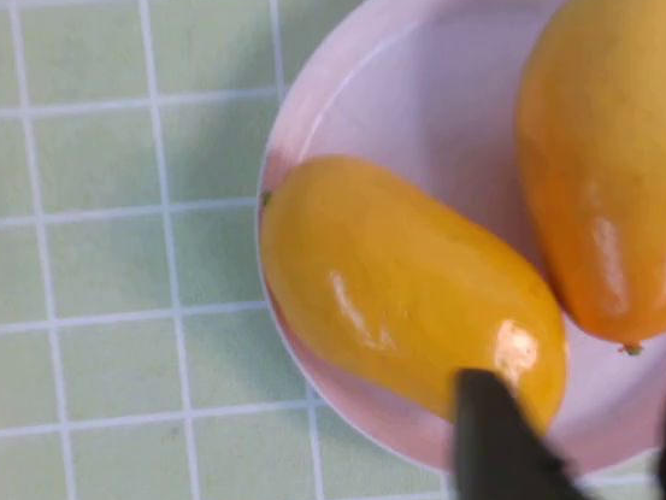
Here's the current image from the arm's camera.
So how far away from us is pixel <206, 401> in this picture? The depth at pixel <206, 401> is 27.4 centimeters.
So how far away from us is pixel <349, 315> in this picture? The depth at pixel <349, 315> is 22.1 centimeters.
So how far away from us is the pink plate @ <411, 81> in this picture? The depth at the pink plate @ <411, 81> is 26.8 centimeters.
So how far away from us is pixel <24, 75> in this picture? The depth at pixel <24, 75> is 27.1 centimeters.
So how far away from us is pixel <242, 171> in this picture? The depth at pixel <242, 171> is 27.2 centimeters.
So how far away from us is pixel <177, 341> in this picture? The depth at pixel <177, 341> is 27.3 centimeters.
